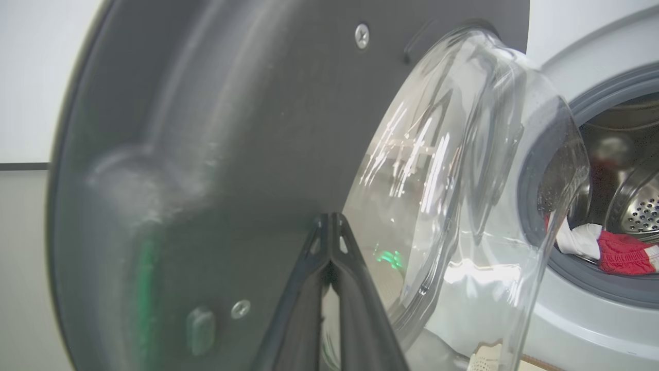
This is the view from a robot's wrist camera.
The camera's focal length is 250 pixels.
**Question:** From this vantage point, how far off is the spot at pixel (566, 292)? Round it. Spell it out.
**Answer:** Sixteen inches.

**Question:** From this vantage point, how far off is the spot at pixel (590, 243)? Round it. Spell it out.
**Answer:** Sixteen inches.

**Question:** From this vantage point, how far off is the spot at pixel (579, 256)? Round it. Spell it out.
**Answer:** Sixteen inches.

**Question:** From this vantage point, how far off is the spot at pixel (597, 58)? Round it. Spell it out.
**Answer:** Eleven inches.

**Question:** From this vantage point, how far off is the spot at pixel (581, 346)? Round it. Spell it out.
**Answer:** Fifteen inches.

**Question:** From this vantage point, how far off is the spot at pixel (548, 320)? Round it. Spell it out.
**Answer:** Sixteen inches.

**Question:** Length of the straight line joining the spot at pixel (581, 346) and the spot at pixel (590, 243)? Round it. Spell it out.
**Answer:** Seven inches.

